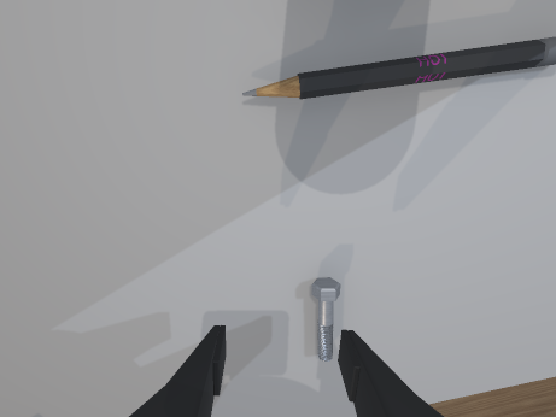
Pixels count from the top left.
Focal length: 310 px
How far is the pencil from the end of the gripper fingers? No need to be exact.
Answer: 5 inches
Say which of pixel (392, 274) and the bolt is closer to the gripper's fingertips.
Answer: the bolt
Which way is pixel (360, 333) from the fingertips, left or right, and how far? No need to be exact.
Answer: 2 inches right
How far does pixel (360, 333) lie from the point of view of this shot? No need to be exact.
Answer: 7 inches
